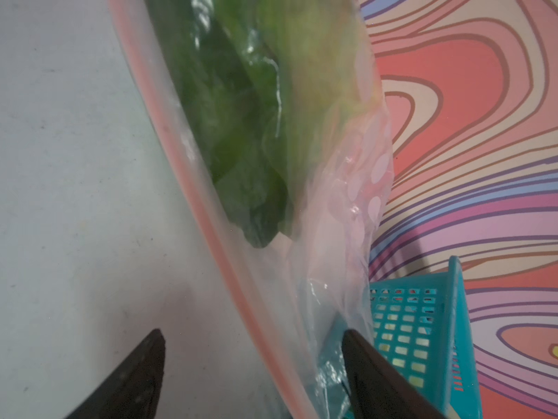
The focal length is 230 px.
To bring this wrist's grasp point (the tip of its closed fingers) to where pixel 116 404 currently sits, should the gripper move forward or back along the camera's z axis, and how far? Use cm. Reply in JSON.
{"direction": "back", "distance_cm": 3.7}

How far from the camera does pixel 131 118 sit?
0.117m

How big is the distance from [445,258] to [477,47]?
225 mm

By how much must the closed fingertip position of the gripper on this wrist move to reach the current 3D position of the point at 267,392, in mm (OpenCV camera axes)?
(0, 85, 93)

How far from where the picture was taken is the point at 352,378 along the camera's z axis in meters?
0.091

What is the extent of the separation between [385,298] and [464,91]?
0.212 meters

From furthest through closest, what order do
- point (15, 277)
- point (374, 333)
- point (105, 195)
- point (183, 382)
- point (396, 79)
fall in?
point (396, 79), point (374, 333), point (183, 382), point (105, 195), point (15, 277)

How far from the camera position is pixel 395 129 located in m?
0.306

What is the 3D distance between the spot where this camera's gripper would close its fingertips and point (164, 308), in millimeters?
64

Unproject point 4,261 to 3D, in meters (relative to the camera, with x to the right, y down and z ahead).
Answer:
(-0.107, 0.019, 0.079)

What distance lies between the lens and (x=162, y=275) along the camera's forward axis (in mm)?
127

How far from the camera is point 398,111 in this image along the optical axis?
297 millimetres

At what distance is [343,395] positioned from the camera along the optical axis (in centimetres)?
17.9

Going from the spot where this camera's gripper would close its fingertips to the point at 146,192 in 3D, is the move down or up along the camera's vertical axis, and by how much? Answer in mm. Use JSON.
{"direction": "up", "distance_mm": 59}

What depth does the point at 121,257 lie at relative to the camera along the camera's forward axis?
0.111 metres

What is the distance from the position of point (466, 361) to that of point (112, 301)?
0.394 meters

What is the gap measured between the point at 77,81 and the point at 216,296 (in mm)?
135

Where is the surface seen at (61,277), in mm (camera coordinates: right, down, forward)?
(-95, 28, 92)

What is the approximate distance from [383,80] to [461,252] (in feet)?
0.728

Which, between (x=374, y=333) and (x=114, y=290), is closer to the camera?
(x=114, y=290)

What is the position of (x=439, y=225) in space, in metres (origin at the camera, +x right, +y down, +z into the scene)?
(0.202, 0.019, 0.325)

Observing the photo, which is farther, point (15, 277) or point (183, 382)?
point (183, 382)

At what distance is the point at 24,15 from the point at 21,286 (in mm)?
105

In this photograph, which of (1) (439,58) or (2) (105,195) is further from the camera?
(1) (439,58)

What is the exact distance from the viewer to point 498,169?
0.275 m

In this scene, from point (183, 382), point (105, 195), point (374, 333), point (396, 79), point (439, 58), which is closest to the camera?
point (105, 195)

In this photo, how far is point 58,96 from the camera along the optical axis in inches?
3.69
